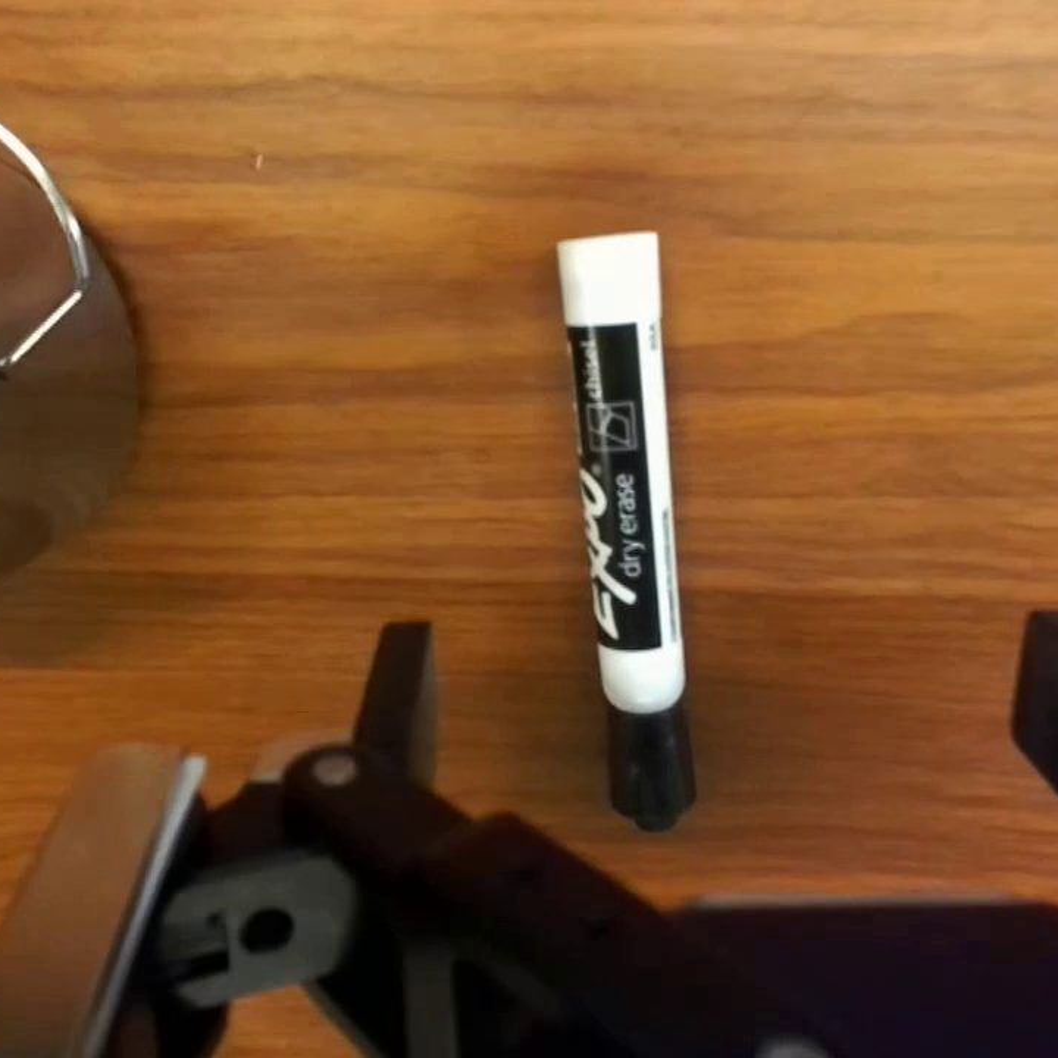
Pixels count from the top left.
what is distance between the slim white plastic marker near (631,507) and the black cap near (651,764) Answer: About 0.061 m
How big is the slim white plastic marker along its longest side? Answer: About 0.130 m
Set the gripper width for the slim white plastic marker: how wide is it? Answer: About 0.018 m
